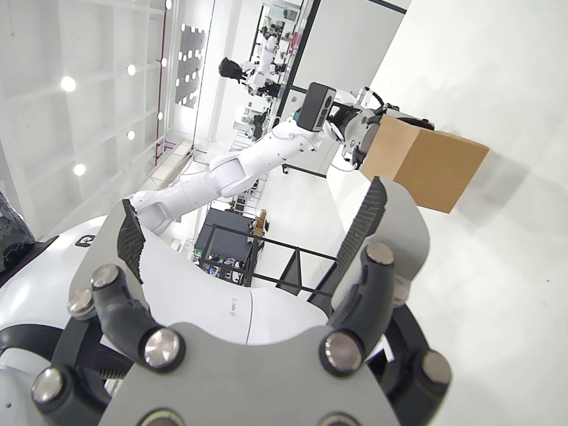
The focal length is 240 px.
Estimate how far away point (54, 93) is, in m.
3.766
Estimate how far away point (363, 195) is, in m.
0.575
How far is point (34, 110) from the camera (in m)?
3.593
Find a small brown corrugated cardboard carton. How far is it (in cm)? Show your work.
Position in the image: (434, 165)
Opposite edges: (372, 141), (468, 182)
Size in the image = sqrt((468 - 372)^2 + (182 - 141)^2) = 104 px
Real size: about 11.2 cm
Distance from the camera = focal length * real size / size in the image = 240 * 11.2 / 104 = 25.8 cm
